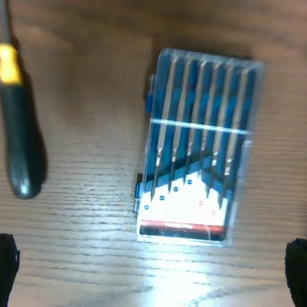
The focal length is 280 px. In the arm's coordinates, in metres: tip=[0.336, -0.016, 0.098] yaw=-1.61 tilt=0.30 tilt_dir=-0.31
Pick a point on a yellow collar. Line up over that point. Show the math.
Yellow collar: pixel (9, 66)
Spot straight below the gripper: (139, 174)
Error right in the image: about -0.083 m
Error up in the image: about 0.074 m
Image right, in the arm's axes = (cos(yaw), sin(yaw)) = (cos(-1.61), sin(-1.61)) = (-0.039, -0.999)
Image up, in the arm's axes = (-sin(yaw), cos(yaw)) = (0.999, -0.039)
Move = error right * image right + error up * image up = -0.083 * (-0.039, -0.999) + 0.074 * (0.999, -0.039) = (0.077, 0.080) m
Goal = tip + move = (0.336, -0.016) + (0.077, 0.080) = (0.413, 0.064) m
Distance to move = sqrt(0.077^2 + 0.080^2) = 0.111 m
Lined up to begin with (within 0.02 m)? 0.111 >= 0.02, so no
